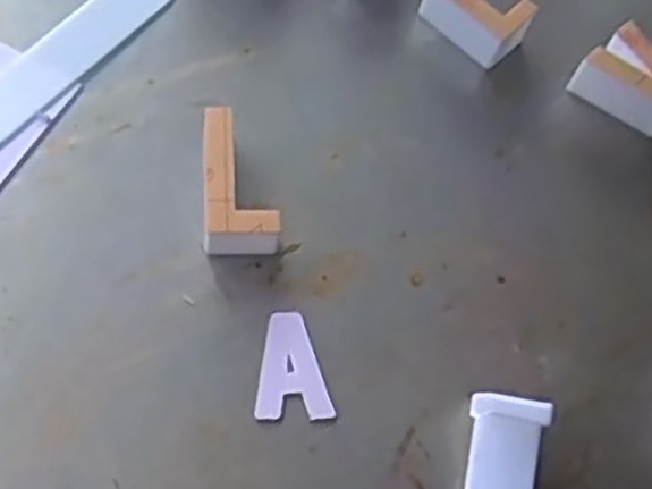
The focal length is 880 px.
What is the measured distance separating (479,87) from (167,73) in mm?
277

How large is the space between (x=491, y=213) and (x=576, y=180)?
83 mm

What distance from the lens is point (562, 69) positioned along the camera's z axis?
0.830 meters

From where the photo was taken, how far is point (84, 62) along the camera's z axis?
0.750 meters

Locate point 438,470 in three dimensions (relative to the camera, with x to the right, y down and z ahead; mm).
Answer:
(80, 163, 640)

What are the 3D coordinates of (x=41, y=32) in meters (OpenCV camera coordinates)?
(-0.253, -0.189, 0.773)

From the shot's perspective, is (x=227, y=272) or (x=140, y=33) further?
(x=140, y=33)

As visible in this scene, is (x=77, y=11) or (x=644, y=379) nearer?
(x=644, y=379)

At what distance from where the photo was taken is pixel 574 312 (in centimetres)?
71.6

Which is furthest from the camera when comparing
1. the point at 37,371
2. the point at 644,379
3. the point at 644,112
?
the point at 644,112

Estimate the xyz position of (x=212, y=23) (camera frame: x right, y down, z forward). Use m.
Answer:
(-0.104, -0.202, 0.810)

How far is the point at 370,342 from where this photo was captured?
68.1 cm

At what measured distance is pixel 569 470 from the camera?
0.657 m

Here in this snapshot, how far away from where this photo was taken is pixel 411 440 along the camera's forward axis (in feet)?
2.117

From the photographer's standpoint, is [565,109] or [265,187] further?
[565,109]

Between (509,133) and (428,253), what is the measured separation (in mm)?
151

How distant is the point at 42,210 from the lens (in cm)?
68.8

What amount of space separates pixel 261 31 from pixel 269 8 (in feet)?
0.093

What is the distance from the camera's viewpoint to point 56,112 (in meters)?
0.724

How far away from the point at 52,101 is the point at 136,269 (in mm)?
169

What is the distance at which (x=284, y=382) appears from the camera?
64.9cm

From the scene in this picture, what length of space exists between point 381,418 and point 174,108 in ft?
1.021

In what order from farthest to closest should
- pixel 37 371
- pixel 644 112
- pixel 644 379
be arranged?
pixel 644 112 > pixel 644 379 > pixel 37 371
